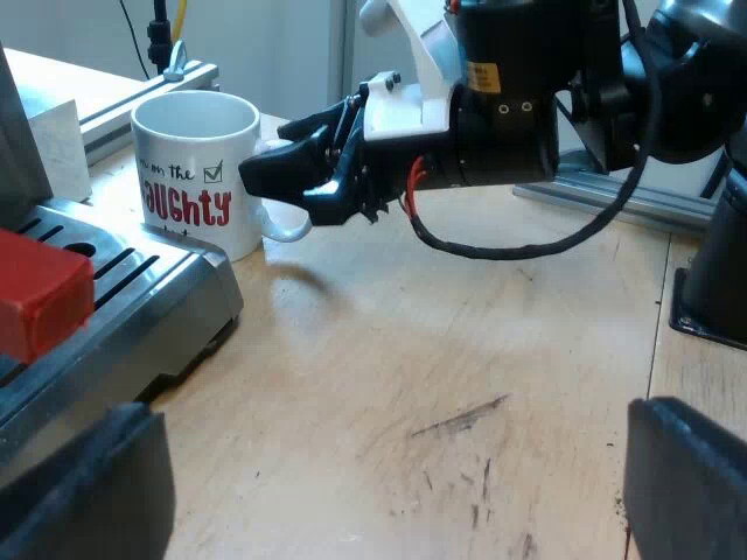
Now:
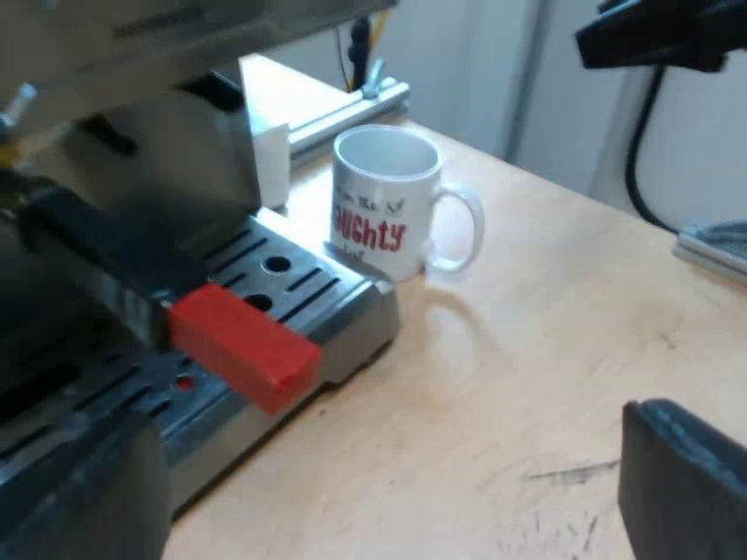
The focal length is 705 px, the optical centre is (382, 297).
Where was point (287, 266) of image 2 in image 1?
[91, 252]
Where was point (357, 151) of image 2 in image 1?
[158, 115]
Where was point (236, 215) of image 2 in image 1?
[21, 208]
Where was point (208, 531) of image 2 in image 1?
out of view
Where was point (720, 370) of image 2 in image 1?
[580, 293]
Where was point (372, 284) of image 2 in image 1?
[200, 256]
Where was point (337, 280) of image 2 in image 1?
[156, 258]
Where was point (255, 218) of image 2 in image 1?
[44, 207]
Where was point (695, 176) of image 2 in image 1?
hidden
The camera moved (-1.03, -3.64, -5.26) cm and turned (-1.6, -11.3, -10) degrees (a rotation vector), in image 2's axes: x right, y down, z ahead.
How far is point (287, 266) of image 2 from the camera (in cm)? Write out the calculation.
Same point in image 1: (91, 252)
Lens distortion: small
Without the rotation = (91, 252) rotated by (1.6, 11.3, 10) degrees = (255, 200)
Parallax in y = 200 - 266 = -66 px
Pixels from centre = 200 - 297 = -97 px
Depth = (focal length · move down - pixels from centre · move ahead) / parallax = (705 · (-3.64) - (-97) · (-5.26)) / (-66) = (-2566.2 - 510.22) / (-66) = -3076.42 / (-66) = 46.6 cm
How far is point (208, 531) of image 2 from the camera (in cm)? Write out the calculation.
Same point in image 1: out of view, so can't triangulate
Depth ≈ 37.8 cm
